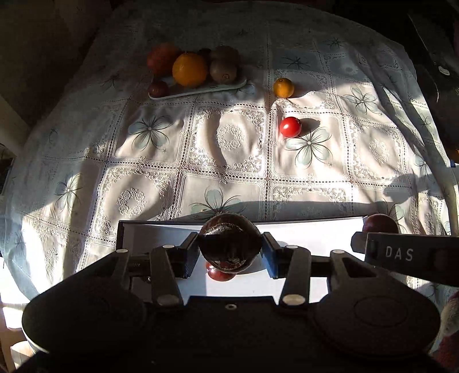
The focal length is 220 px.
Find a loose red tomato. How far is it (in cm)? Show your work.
Location: (290, 126)
Edge pixels: (290, 116), (290, 138)
Apparent size = 138 - 116 = 22 px
Actual size: about 3.4 cm
Depth = focal length * actual size / apparent size = 220 * 3.4 / 22 = 34.0 cm
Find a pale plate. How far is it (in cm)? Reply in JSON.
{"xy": [200, 89], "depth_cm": 36.7}
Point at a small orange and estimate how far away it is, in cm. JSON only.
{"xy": [283, 87], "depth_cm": 33.9}
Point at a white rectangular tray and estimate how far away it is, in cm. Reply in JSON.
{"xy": [309, 234], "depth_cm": 27.1}
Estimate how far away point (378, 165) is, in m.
0.294
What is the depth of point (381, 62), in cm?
50.3
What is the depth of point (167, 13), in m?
0.518
